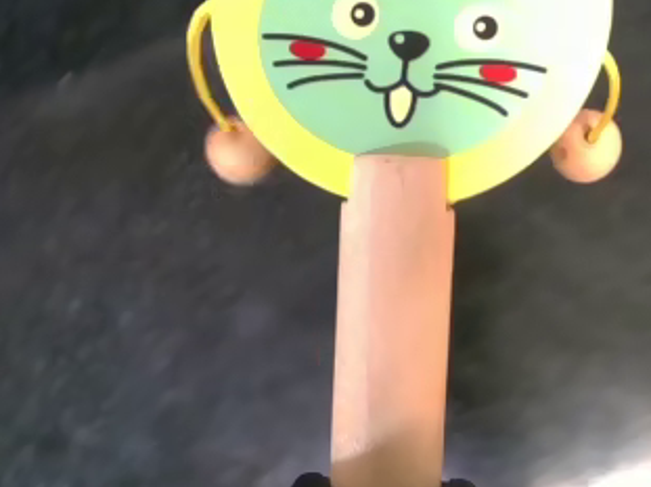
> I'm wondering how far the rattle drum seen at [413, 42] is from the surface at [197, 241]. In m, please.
0.176
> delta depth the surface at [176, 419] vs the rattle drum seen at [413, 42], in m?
0.158
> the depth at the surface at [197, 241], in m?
0.248
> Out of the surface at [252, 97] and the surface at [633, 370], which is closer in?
surface at [252, 97]
